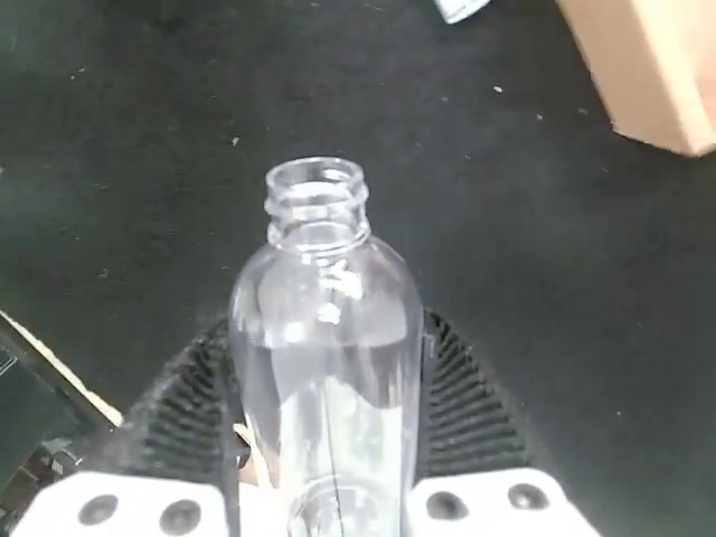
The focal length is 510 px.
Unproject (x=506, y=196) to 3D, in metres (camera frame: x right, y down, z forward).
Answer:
(0.066, -0.029, 0.218)

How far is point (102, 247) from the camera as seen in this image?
8.91 inches

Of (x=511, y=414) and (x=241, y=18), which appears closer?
(x=511, y=414)

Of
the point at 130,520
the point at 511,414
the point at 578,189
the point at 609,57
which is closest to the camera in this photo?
the point at 130,520

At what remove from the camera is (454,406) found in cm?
9.5

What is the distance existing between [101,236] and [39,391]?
0.092m

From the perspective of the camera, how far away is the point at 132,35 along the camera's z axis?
0.641ft

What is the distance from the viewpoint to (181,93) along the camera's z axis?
20.3cm

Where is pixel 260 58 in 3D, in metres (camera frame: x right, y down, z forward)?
(-0.036, -0.080, 0.198)

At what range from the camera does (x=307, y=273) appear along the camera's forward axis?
0.351 feet

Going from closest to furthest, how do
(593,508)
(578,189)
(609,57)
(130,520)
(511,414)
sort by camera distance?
1. (130,520)
2. (511,414)
3. (609,57)
4. (578,189)
5. (593,508)

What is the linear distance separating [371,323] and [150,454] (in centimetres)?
4.8

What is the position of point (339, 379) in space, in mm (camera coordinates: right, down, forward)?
(-3, 25, 107)

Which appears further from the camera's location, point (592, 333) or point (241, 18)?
point (592, 333)

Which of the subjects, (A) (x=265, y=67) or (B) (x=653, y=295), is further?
(B) (x=653, y=295)

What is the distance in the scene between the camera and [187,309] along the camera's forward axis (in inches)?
9.34

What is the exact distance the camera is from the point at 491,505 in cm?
7.4

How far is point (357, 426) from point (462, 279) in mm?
133

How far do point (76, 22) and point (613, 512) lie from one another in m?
0.350

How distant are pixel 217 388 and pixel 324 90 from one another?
0.451 feet

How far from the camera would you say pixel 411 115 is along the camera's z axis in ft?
0.676

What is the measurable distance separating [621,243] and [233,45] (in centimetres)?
18.4

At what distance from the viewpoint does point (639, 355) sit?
246 mm
